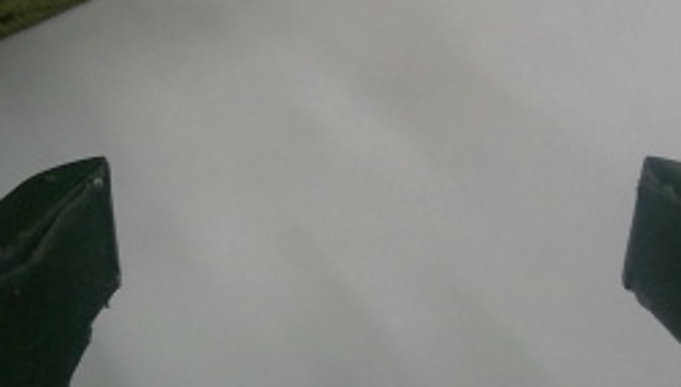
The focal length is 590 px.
the spot at (525, 58) depth from viewpoint: 0.243 meters.
depth to the spot at (620, 44): 0.245 meters.
measured depth of the spot at (225, 296): 0.198 meters.
the spot at (458, 139) distance to camera: 0.225 meters.
